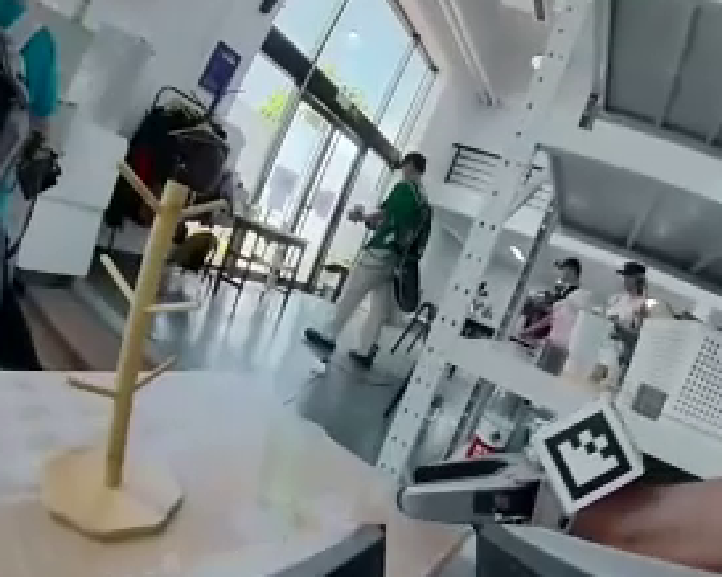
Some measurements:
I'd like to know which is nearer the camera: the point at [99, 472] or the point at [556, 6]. point at [99, 472]
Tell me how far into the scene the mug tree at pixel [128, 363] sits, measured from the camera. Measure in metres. 0.39
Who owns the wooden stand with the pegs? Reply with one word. Unknown
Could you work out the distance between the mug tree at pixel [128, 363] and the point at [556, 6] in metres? 5.53
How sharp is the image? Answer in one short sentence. The image is rather soft and blurry, with little fine detail.
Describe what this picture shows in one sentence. A wooden stand with several pegs sits on a pale table in a bright room with tall windows, metal shelving and a few people in the background.
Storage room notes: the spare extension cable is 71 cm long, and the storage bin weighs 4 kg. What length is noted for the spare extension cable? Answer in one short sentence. The spare extension cable is noted as 71 cm long.
